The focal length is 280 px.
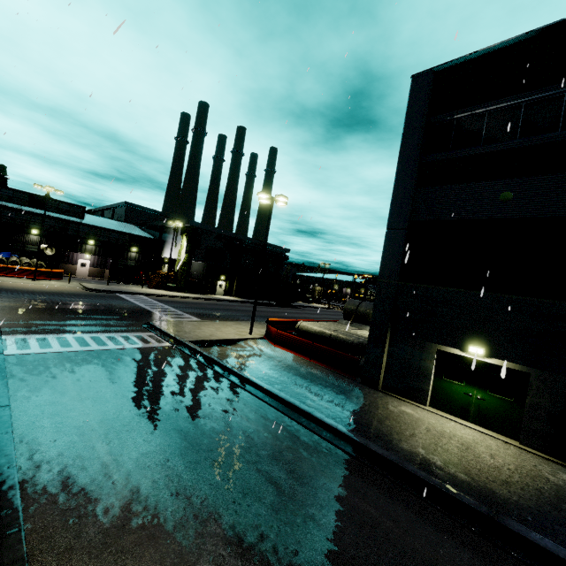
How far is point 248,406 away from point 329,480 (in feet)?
12.6

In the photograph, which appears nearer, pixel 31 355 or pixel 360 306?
pixel 31 355

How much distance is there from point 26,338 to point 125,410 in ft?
27.7

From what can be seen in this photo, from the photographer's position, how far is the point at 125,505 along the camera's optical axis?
16.6ft

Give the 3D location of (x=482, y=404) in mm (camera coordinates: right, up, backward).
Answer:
(7592, -4629, -10773)

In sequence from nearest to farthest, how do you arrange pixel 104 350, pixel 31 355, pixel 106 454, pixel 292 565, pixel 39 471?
pixel 292 565, pixel 39 471, pixel 106 454, pixel 31 355, pixel 104 350

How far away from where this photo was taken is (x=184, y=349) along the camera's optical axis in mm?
14680

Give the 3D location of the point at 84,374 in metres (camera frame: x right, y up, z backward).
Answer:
(-7.05, -3.25, -10.05)

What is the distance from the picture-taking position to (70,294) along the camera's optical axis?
84.7 feet

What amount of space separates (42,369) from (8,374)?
0.89 meters

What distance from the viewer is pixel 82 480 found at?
215 inches

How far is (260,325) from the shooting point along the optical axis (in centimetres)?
2498

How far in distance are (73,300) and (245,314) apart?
15791 millimetres

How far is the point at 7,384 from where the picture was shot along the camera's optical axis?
331 inches

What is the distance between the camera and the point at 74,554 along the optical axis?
4129 mm

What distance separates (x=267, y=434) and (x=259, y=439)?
35cm

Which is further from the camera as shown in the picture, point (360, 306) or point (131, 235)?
point (131, 235)

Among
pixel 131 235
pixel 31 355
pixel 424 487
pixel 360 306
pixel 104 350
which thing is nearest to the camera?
pixel 424 487

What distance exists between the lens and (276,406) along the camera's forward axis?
9883 millimetres

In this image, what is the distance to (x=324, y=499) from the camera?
6.01 meters

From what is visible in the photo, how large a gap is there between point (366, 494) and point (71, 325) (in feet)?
55.4

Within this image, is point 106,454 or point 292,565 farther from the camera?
point 106,454

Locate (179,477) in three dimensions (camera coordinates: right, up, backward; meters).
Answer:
(-2.19, -4.08, -5.95)
